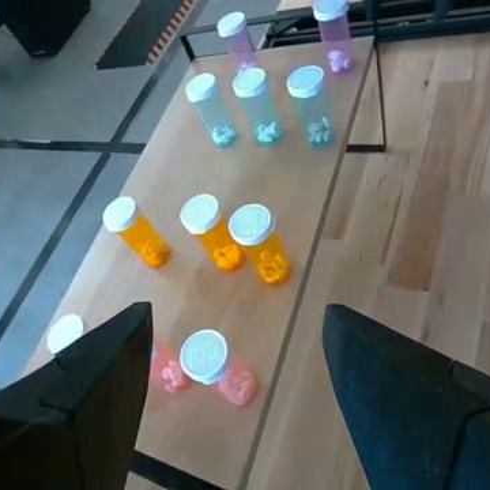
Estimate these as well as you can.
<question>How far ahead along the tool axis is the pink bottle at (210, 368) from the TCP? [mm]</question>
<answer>94 millimeters</answer>
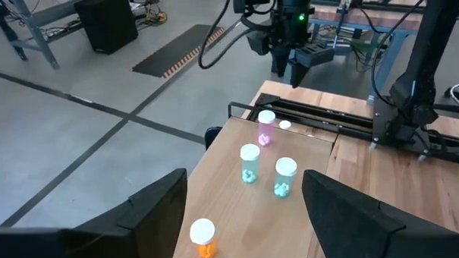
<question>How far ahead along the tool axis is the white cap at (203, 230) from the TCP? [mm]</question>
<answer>115 millimeters</answer>
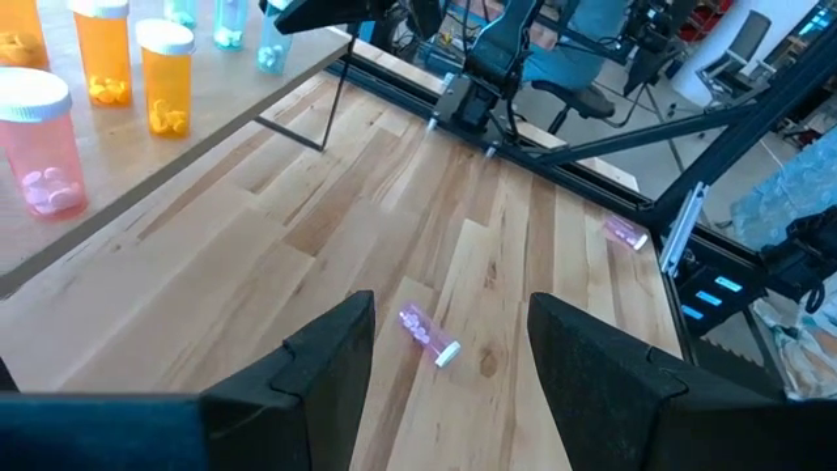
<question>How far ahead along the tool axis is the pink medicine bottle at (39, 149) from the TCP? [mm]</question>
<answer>77 millimeters</answer>
